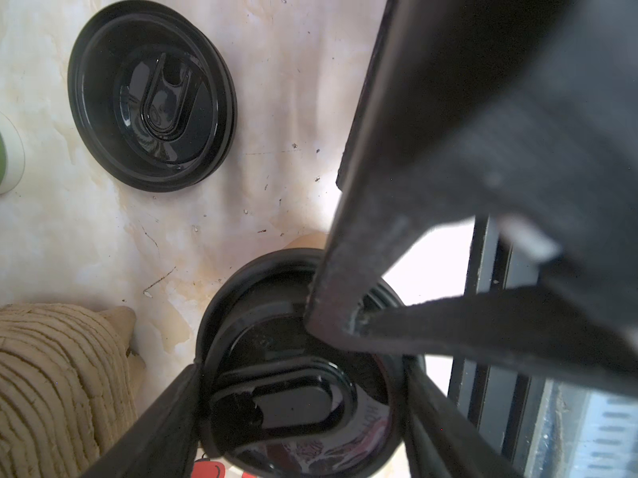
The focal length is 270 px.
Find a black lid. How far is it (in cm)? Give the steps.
Location: (154, 106)
Edges: (74, 120), (227, 69)
Apparent size = sqrt((227 - 74)^2 + (120 - 69)^2) = 161 px
Real size: about 9.2 cm
Distance from the camera = focal length * real size / apparent size = 270 * 9.2 / 161 = 15.4 cm
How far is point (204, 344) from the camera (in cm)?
10.1
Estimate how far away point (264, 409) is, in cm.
9.0
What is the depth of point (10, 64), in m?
0.183
